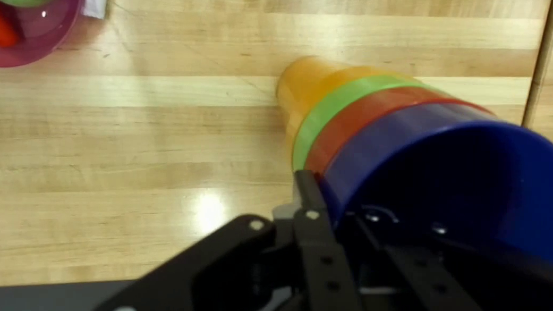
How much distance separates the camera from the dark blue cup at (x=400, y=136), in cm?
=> Maybe 13.4cm.
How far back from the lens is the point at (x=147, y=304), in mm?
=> Maybe 87mm.
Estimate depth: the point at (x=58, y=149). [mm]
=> 327mm or so.
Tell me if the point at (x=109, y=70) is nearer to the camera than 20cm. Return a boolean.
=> False
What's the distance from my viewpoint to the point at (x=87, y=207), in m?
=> The depth is 0.346m.
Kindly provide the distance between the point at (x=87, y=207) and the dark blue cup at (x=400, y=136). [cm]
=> Approximately 30.7cm.
